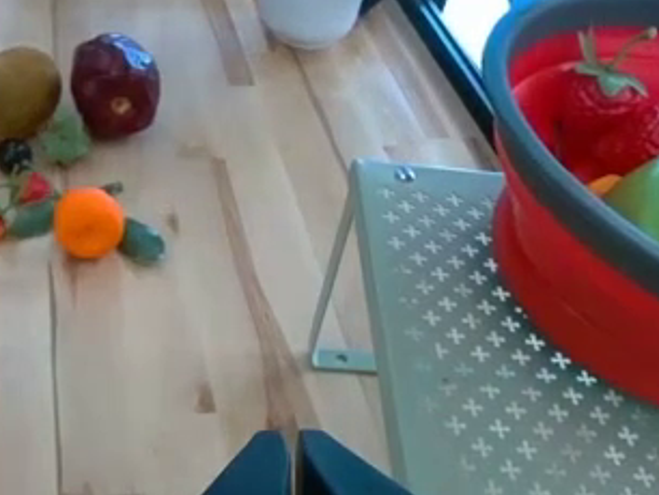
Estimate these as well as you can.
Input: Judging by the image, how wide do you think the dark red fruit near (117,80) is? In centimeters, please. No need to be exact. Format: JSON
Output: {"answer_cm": 6}
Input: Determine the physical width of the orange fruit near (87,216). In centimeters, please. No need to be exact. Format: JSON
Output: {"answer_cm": 4}
